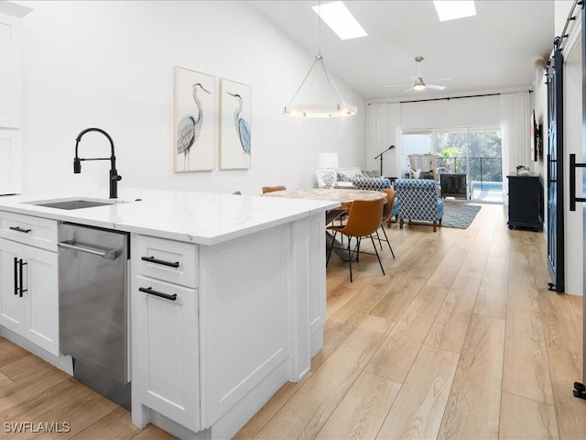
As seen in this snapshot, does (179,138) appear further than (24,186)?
Yes

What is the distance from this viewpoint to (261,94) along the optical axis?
5.64 meters

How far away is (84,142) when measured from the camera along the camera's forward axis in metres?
3.31

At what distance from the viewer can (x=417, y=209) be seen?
608cm

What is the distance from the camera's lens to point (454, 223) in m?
6.60

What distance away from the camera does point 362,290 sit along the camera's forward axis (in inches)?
129

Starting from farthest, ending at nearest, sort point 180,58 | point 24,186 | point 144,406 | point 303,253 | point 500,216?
point 500,216 > point 180,58 > point 24,186 > point 303,253 > point 144,406

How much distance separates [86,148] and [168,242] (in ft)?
8.36

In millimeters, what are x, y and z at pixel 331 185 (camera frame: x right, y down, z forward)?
(762, -672, 7273)

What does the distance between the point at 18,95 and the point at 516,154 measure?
952 centimetres

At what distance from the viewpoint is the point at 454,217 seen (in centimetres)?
722

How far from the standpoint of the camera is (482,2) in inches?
206

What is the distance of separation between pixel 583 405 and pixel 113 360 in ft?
6.76

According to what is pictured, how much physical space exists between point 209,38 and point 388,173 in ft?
22.7

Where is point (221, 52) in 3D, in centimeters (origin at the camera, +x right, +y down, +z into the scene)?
(-93, -217, 482)

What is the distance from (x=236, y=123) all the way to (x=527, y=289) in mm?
3874

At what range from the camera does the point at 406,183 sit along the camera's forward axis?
20.2 feet

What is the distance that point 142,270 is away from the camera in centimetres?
142

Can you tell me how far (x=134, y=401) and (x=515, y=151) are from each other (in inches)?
380

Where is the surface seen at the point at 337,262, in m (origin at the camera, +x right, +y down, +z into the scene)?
(0.51, 0.49, 4.24)

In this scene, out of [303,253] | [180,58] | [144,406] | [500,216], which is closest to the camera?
[144,406]

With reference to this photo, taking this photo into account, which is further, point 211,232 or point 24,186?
point 24,186
